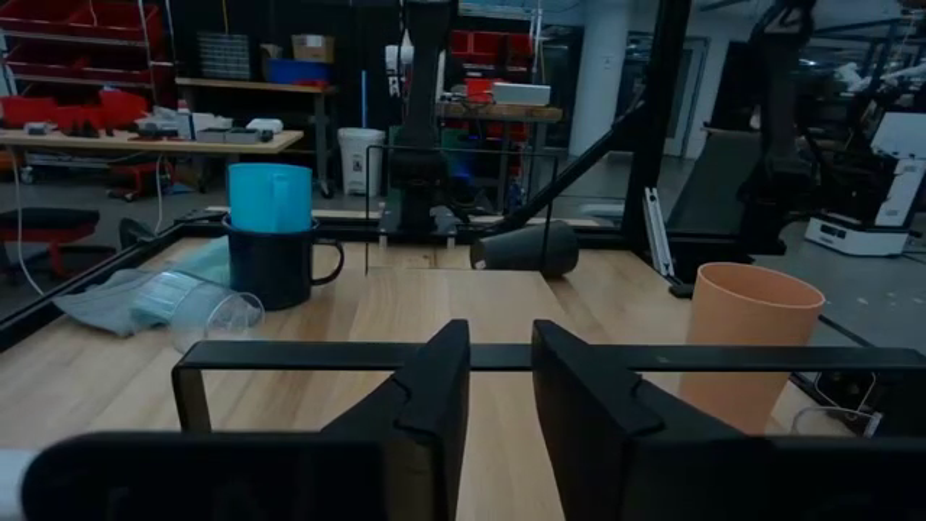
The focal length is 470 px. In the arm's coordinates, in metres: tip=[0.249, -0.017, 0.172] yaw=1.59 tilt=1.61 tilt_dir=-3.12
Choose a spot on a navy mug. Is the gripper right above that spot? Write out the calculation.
Navy mug: pixel (277, 261)
Spot straight below the gripper: below the image
Offset right in the image ≈ -0.205 m
Offset up in the image ≈ 0.373 m
Image right, in the arm's axes = (cos(yaw), sin(yaw)) = (cos(1.59), sin(1.59)) = (-0.019, 1.000)
Image up, in the arm's axes = (-sin(yaw), cos(yaw)) = (-1.000, -0.019)
Move = offset right · image right + offset up · image up = -0.205 · (-0.019, 1.000) + 0.373 · (-1.000, -0.019) = (-0.369, -0.212) m
New position = tip + move = (0.249, -0.017) + (-0.369, -0.212) = (-0.120, -0.229) m
Length of the move = √((-0.369)² + (-0.212)²) = 0.426 m
Lined up (within 0.02 m)? 0.426 ≥ 0.02, so no
